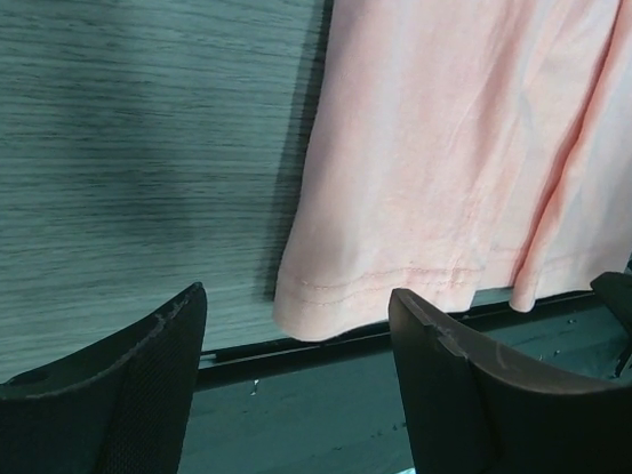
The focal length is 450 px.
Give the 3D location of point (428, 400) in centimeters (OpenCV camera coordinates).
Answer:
(2.6, 3.9, 10.5)

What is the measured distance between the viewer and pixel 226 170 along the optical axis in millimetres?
150

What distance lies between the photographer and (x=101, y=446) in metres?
0.070

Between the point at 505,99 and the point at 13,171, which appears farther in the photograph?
the point at 505,99

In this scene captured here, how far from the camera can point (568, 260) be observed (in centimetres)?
25.6

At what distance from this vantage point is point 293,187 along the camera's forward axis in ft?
0.540

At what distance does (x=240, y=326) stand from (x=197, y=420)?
0.050 meters

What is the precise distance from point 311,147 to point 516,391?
11.0cm

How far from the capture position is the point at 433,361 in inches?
3.92

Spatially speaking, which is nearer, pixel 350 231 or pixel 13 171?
pixel 13 171

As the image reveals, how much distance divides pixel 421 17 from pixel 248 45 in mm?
63

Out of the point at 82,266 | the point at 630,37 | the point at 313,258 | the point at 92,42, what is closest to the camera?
the point at 92,42

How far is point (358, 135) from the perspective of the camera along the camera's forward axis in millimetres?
156

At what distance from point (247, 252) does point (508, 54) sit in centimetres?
12.9

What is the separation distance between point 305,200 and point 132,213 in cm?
5.8

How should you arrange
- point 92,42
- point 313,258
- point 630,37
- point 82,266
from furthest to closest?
point 630,37
point 313,258
point 82,266
point 92,42

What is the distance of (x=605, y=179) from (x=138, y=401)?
0.863 ft

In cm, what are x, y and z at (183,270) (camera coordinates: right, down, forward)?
(-4.7, 1.2, 15.9)

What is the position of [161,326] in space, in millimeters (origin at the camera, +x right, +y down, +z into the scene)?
(-36, 21, 104)

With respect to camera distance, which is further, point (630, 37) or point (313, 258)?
point (630, 37)

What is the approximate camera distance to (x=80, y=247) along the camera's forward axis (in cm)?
13.9

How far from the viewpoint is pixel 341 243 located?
0.170 meters

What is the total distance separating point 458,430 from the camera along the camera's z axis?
85 millimetres
